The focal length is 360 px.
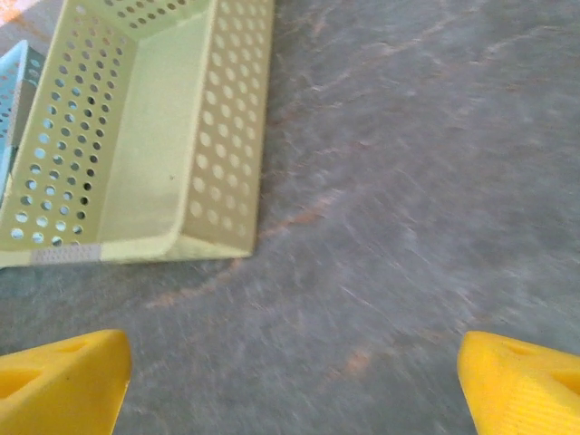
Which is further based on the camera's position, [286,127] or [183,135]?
[183,135]

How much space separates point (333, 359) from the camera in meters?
0.213

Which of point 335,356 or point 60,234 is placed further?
point 60,234

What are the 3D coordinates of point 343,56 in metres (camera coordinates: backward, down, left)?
(-0.268, -0.120, -0.038)

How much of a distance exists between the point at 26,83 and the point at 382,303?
1.294 feet

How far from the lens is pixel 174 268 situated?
293 mm

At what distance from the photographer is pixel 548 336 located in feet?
0.548

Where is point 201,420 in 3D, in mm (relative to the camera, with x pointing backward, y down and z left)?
(-243, 143, 64)

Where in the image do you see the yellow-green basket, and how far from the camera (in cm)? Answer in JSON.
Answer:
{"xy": [226, 137], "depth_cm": 23.3}

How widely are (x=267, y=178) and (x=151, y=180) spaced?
0.132 meters

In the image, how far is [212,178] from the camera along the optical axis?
8.50 inches

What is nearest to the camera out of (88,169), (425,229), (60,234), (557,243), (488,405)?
(488,405)

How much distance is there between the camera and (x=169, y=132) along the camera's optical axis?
13.55 inches

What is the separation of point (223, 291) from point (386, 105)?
17.6cm

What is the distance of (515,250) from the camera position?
18.2 centimetres

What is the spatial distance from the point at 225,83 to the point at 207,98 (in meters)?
0.025

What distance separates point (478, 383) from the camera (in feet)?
0.278

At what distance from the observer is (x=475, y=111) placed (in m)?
0.211
